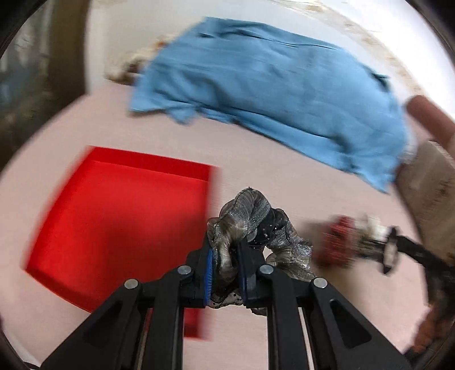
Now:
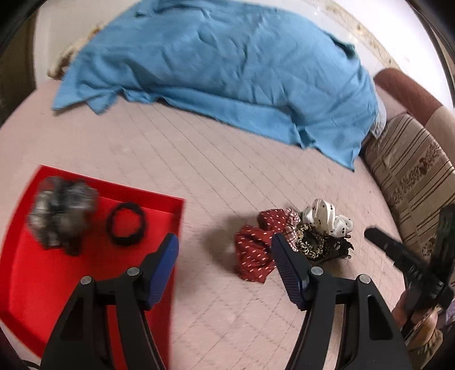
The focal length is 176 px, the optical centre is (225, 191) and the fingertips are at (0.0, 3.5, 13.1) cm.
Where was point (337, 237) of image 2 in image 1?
[381, 241]
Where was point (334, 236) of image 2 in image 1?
[379, 240]
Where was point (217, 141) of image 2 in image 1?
[288, 163]
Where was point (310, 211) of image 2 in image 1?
[358, 222]
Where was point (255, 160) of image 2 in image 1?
[317, 180]
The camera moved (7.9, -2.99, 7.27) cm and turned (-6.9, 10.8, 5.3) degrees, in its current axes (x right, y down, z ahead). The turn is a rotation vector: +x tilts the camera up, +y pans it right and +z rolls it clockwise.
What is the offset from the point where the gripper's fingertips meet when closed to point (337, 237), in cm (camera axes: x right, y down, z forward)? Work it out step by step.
In image 1: (381, 241)
Lens distortion: too large to triangulate
Estimated depth ~ 21.5 cm
Right of the camera ~ 16.6 cm
Down from the camera ~ 6.8 cm
Offset = (right, down, depth) - fingertips = (16.6, 6.8, 21.5) - (0.0, 3.5, 13.1) = (16.6, 3.3, 8.4) cm
Between the fingers? no
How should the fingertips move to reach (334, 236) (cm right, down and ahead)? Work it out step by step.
In image 1: (379, 240)
Lens distortion: too large to triangulate
Estimated depth ~ 21.5 cm
Right of the camera ~ 15.9 cm
Down from the camera ~ 6.6 cm
Offset = (right, down, depth) - fingertips = (15.9, 6.6, 21.5) - (0.0, 3.5, 13.1) = (15.9, 3.1, 8.4) cm
Between the fingers? no
